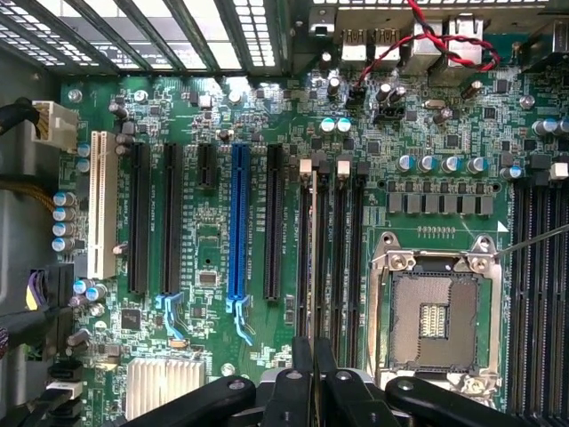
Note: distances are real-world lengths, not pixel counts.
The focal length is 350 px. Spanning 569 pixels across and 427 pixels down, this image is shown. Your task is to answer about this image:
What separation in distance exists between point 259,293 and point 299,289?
24 mm

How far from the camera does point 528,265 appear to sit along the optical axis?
201 millimetres

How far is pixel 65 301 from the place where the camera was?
207 millimetres

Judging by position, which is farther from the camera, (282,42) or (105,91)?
(105,91)

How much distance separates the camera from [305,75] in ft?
0.69

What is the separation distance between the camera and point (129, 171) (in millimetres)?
214

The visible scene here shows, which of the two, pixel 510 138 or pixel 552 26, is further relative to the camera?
pixel 510 138

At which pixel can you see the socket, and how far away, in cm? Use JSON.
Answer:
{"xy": [436, 311], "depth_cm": 20.5}

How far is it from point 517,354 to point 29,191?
0.30 metres

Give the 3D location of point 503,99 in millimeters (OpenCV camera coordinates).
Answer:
(129, -70, 203)

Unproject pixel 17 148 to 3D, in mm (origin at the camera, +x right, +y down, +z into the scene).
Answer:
(-151, -39, 196)

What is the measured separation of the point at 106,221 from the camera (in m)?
0.20

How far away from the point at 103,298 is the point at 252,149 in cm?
13.0

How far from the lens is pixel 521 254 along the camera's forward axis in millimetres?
201

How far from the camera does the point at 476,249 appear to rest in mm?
204

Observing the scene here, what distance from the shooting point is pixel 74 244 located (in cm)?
21.6

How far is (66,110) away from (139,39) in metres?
0.07
